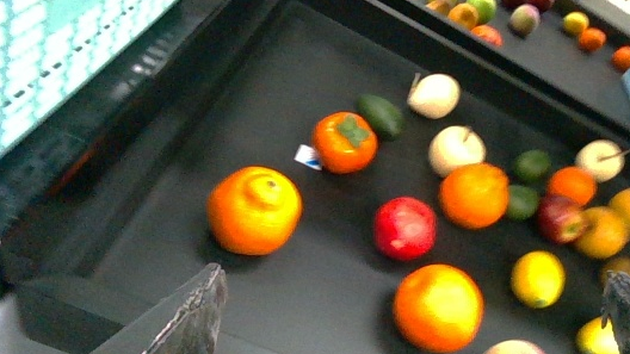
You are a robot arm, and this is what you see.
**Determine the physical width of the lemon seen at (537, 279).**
7.6 cm

